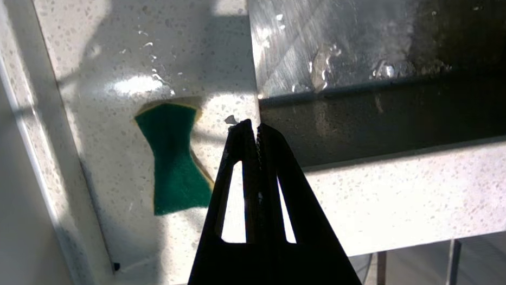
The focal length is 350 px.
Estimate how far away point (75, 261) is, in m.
0.281
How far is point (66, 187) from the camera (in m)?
0.266
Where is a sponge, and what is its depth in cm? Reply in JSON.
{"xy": [165, 121], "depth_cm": 27.8}
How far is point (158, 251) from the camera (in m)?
0.335
